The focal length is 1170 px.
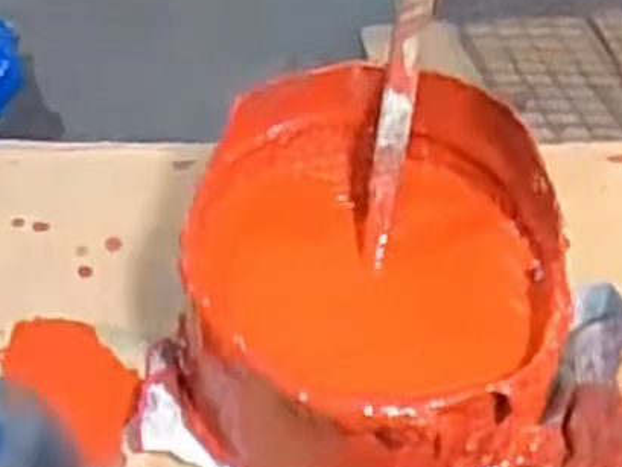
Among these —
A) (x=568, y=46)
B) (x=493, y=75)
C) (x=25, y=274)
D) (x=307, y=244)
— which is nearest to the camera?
(x=307, y=244)

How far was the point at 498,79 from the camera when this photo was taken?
1.253 meters

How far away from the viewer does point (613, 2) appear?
62.17 inches

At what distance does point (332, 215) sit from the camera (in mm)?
525

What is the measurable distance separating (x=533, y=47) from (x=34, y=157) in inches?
33.49

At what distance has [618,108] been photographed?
1.249 m

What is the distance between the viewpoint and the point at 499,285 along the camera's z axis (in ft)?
1.652

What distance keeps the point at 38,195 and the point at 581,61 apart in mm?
880

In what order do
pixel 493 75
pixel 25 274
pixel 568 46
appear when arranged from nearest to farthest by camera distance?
pixel 25 274 → pixel 493 75 → pixel 568 46

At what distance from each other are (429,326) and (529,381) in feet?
0.157

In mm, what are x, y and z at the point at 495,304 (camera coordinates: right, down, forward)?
(78, 30, 493)

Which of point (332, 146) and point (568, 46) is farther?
point (568, 46)

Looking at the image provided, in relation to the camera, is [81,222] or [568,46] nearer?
[81,222]

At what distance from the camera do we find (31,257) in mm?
587

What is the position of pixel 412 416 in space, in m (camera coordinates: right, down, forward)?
(0.039, 0.069, 0.439)

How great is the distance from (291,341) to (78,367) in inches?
5.29

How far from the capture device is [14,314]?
0.566 m

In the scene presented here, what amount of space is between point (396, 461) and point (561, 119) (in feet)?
2.588

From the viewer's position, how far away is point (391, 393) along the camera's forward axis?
0.455m

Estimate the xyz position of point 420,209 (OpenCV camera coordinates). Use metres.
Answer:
(0.050, -0.011, 0.537)

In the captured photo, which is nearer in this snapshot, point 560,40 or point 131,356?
point 131,356

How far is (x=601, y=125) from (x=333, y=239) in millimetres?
743

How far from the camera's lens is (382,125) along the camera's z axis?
52.0 cm
